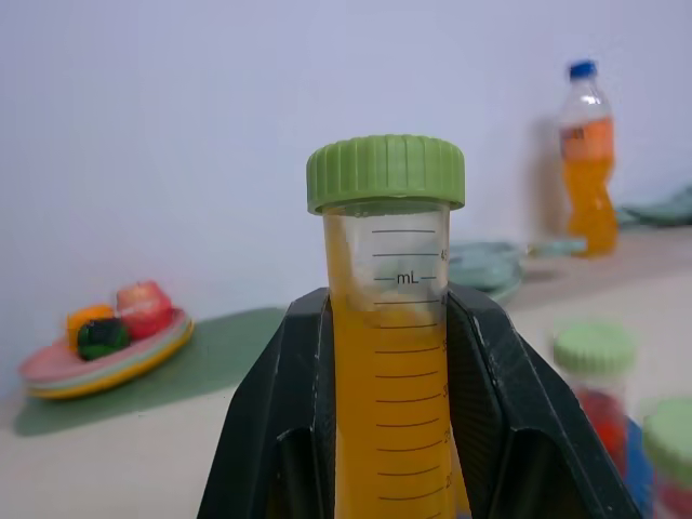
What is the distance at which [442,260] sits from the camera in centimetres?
8.9

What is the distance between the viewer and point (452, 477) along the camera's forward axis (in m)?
0.095

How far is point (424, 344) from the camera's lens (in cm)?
8.6

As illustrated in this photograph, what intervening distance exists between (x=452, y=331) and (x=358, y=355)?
1.9 centimetres

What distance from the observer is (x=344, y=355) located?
90 mm

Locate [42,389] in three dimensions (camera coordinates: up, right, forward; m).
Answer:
(-0.141, -0.331, 0.460)

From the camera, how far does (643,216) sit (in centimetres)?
61.3

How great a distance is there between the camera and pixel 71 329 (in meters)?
0.547

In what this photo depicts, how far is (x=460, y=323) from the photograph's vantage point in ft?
0.260

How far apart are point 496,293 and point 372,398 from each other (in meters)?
0.412

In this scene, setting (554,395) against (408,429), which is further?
(408,429)

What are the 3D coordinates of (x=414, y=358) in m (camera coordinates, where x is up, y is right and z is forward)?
(-0.019, 0.014, 0.085)

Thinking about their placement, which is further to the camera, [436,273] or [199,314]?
[199,314]

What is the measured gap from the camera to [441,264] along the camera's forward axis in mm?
89

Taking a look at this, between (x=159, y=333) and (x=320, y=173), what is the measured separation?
49.5cm

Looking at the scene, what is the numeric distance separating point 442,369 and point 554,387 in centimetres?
2.7

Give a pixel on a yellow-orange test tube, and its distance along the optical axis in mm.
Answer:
(389, 356), 85 mm

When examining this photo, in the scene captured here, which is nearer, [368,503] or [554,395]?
[554,395]
